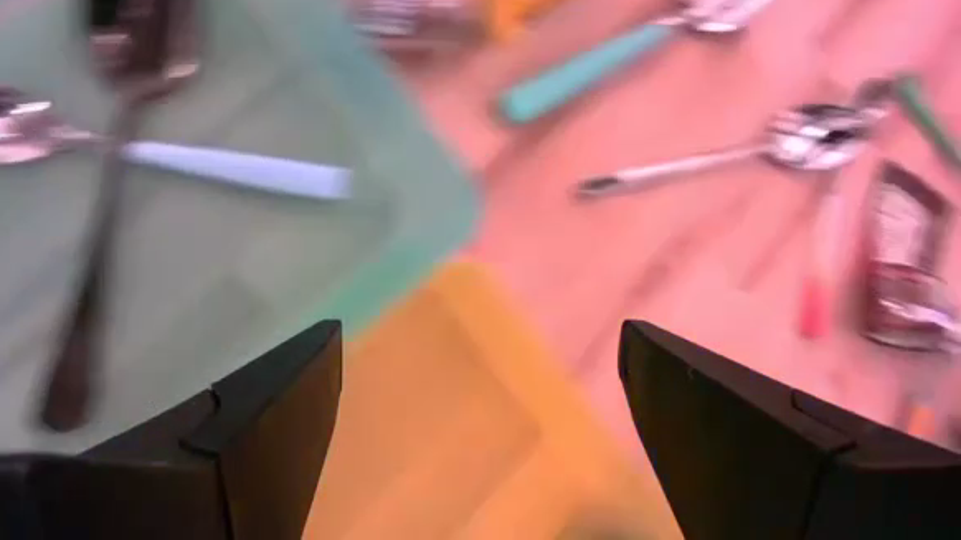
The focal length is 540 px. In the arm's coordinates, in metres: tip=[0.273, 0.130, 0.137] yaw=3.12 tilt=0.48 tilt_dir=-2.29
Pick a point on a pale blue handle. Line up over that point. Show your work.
Pale blue handle: at (251, 170)
Going straight down, the gripper lands at: (358, 292)
Offset right in the image ≈ -0.048 m
Offset up in the image ≈ 0.054 m
Image right, in the arm's axes = (cos(yaw), sin(yaw)) = (cos(3.12), sin(3.12)) = (-1.000, 0.022)
Image up, in the arm's axes = (-sin(yaw), cos(yaw)) = (-0.022, -1.000)
Move = offset right × image right + offset up × image up = -0.048 × (-1.000, 0.022) + 0.054 × (-0.022, -1.000) = (0.047, -0.055) m
Target = tip + move = (0.273, 0.130) + (0.047, -0.055) = (0.320, 0.075) m
Distance to move = √(0.047² + (-0.055)²) = 0.072 m
Lined up before moving (within 0.02 m)? 0.072 ≥ 0.02, so no
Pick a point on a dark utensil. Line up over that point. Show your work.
Dark utensil: at (113, 177)
Going straight down, the gripper lands at: (358, 292)
Offset right in the image ≈ -0.103 m
Offset up in the image ≈ 0.050 m
Image right, in the arm's axes = (cos(yaw), sin(yaw)) = (cos(3.12), sin(3.12)) = (-1.000, 0.022)
Image up, in the arm's axes = (-sin(yaw), cos(yaw)) = (-0.022, -1.000)
Move = offset right × image right + offset up × image up = -0.103 × (-1.000, 0.022) + 0.050 × (-0.022, -1.000) = (0.102, -0.052) m
Target = tip + move = (0.273, 0.130) + (0.102, -0.052) = (0.375, 0.078) m
Distance to move = √(0.102² + (-0.052)²) = 0.114 m
Lined up before moving (within 0.02 m)? 0.114 ≥ 0.02, so no
